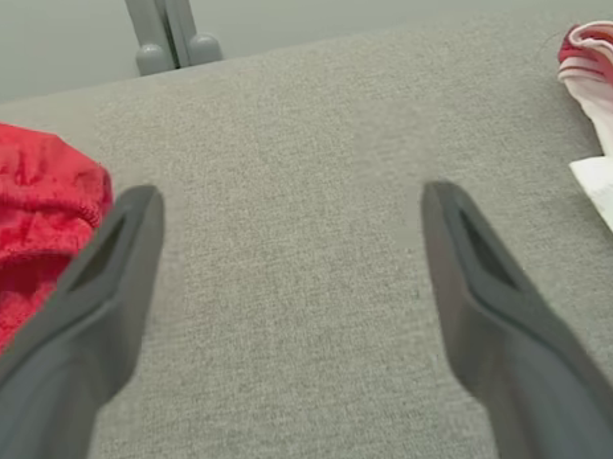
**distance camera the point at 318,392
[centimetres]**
I'd say 24.9 centimetres.

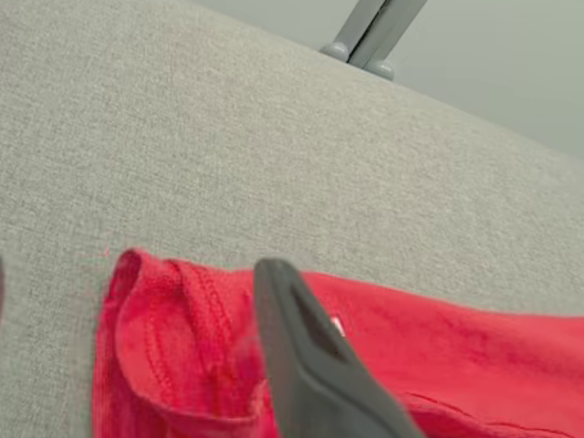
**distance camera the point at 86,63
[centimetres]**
I'd say 32.8 centimetres.

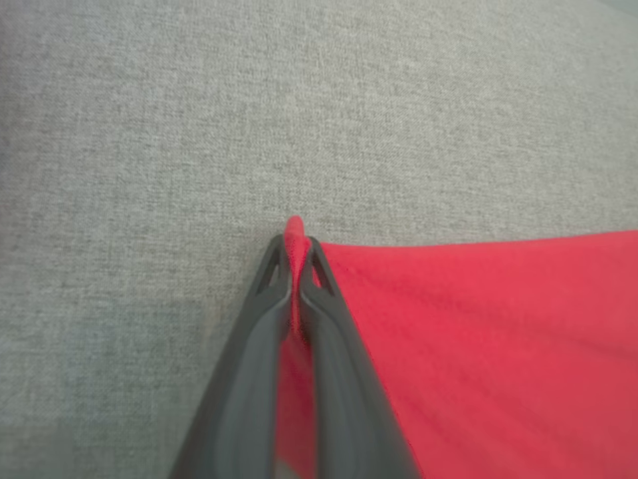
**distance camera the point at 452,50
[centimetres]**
I'd say 16.2 centimetres.

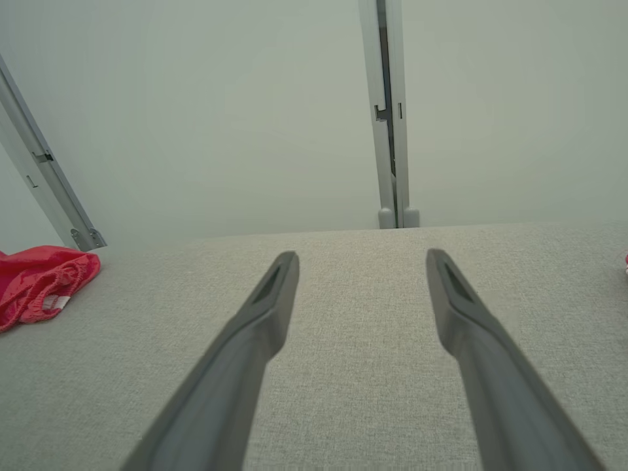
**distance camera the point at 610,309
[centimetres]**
I'd say 27.7 centimetres.

